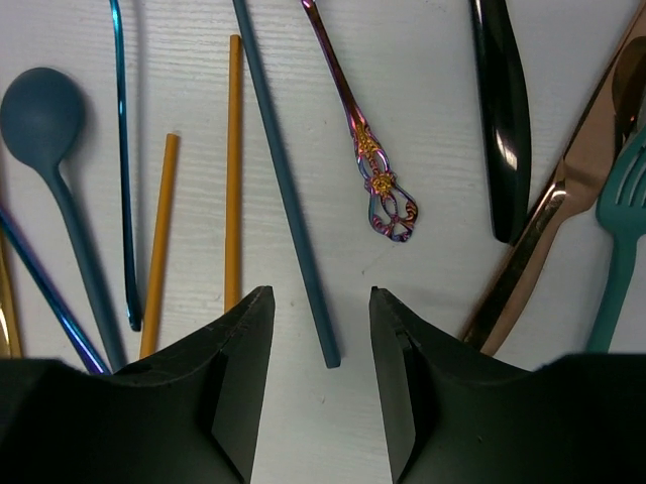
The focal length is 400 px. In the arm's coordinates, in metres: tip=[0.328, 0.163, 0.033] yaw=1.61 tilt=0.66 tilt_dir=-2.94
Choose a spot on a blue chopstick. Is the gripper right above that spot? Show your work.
Blue chopstick: pixel (277, 146)
Going straight down, the gripper lands at: (329, 273)
Error right in the picture ≈ -0.022 m
Error up in the picture ≈ 0.055 m
Picture right, in the arm's axes = (cos(yaw), sin(yaw)) = (cos(1.61), sin(1.61)) = (-0.039, 0.999)
Picture up, in the arm's axes = (-sin(yaw), cos(yaw)) = (-0.999, -0.039)
Move = error right * picture right + error up * picture up = -0.022 * (-0.039, 0.999) + 0.055 * (-0.999, -0.039) = (-0.054, -0.024) m
Goal = tip + move = (0.328, 0.163) + (-0.054, -0.024) = (0.274, 0.139) m
Length of the move = sqrt((-0.054)^2 + (-0.024)^2) = 0.059 m
Lined up (within 0.02 m)? 0.059 >= 0.02, so no
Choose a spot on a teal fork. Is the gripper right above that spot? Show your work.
Teal fork: pixel (622, 199)
Going straight down, the gripper lands at: (329, 273)
Error right in the picture ≈ 0.113 m
Error up in the picture ≈ 0.035 m
Picture right, in the arm's axes = (cos(yaw), sin(yaw)) = (cos(1.61), sin(1.61)) = (-0.039, 0.999)
Picture up, in the arm's axes = (-sin(yaw), cos(yaw)) = (-0.999, -0.039)
Move = error right * picture right + error up * picture up = 0.113 * (-0.039, 0.999) + 0.035 * (-0.999, -0.039) = (-0.039, 0.112) m
Goal = tip + move = (0.328, 0.163) + (-0.039, 0.112) = (0.289, 0.275) m
Length of the move = sqrt((-0.039)^2 + 0.112^2) = 0.119 m
Lined up (within 0.02 m)? 0.119 >= 0.02, so no
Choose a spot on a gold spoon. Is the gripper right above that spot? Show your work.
Gold spoon: pixel (577, 180)
Going straight down, the gripper lands at: (329, 273)
Error right in the picture ≈ 0.097 m
Error up in the picture ≈ 0.041 m
Picture right, in the arm's axes = (cos(yaw), sin(yaw)) = (cos(1.61), sin(1.61)) = (-0.039, 0.999)
Picture up, in the arm's axes = (-sin(yaw), cos(yaw)) = (-0.999, -0.039)
Move = error right * picture right + error up * picture up = 0.097 * (-0.039, 0.999) + 0.041 * (-0.999, -0.039) = (-0.045, 0.095) m
Goal = tip + move = (0.328, 0.163) + (-0.045, 0.095) = (0.283, 0.258) m
Length of the move = sqrt((-0.045)^2 + 0.095^2) = 0.105 m
Lined up (within 0.02 m)? 0.105 >= 0.02, so no
